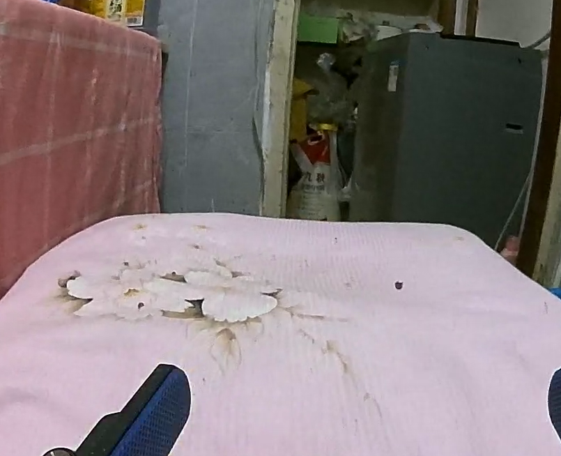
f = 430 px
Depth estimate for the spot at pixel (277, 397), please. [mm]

197

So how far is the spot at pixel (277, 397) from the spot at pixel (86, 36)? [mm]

442

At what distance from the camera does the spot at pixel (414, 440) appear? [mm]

168

